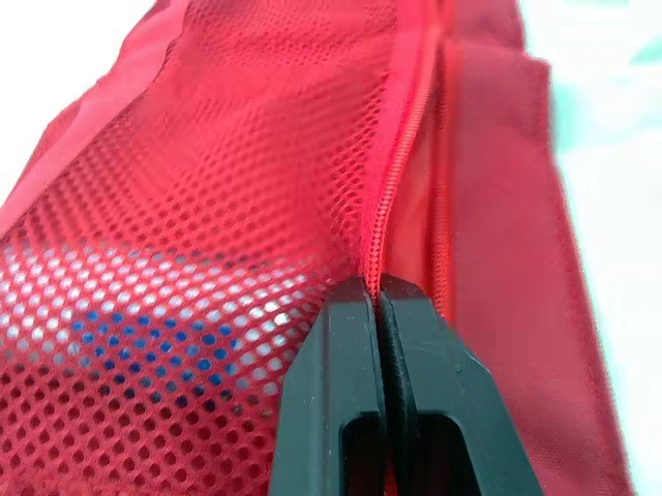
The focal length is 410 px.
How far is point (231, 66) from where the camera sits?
0.15m

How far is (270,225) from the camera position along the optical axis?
0.11 metres

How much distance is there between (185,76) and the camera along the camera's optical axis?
0.15 metres

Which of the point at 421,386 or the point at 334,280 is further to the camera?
the point at 334,280

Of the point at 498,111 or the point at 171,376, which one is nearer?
the point at 171,376

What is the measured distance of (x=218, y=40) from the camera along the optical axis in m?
0.16

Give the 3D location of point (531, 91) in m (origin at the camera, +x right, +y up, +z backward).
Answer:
(0.070, 0.055, -0.141)

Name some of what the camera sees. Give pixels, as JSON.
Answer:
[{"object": "mesh pocket", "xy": [206, 206]}]

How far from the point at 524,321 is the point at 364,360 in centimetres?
5.6

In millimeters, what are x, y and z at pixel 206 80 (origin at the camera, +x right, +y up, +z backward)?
(-47, 63, -151)

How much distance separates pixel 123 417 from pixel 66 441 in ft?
0.04

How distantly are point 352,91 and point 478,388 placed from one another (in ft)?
0.35

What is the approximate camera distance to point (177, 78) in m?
0.15

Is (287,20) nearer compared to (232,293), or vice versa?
(232,293)

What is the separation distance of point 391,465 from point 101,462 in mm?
57

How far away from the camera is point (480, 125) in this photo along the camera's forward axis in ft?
0.45

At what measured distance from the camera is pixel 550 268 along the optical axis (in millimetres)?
107

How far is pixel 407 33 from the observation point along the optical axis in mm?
147
